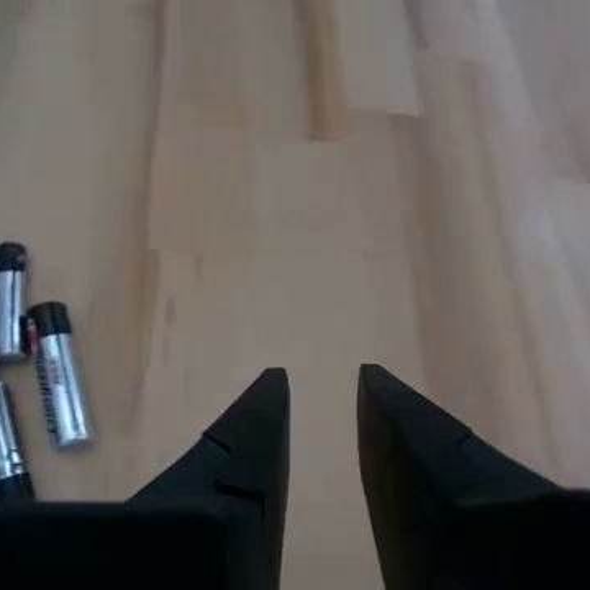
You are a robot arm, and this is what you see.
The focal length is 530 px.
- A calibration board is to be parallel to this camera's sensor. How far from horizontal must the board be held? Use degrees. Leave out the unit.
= 30
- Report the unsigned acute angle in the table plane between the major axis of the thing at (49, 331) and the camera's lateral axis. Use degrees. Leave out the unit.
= 68
